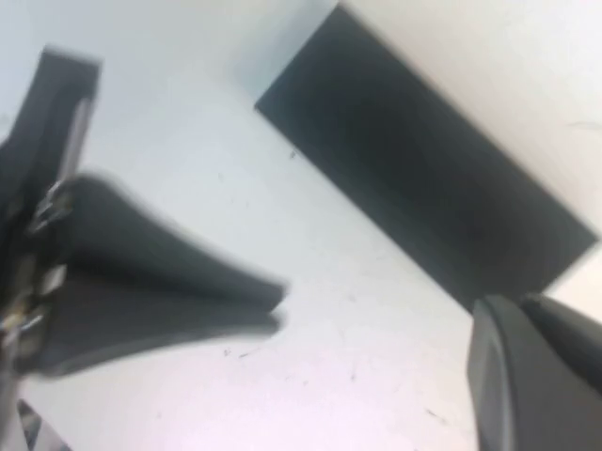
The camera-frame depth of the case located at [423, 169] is 293 millimetres.
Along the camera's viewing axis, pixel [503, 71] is 317 millimetres out.
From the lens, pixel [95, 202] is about 170 millimetres away.
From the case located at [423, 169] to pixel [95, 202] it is 178 millimetres.
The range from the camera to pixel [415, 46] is 328 millimetres.
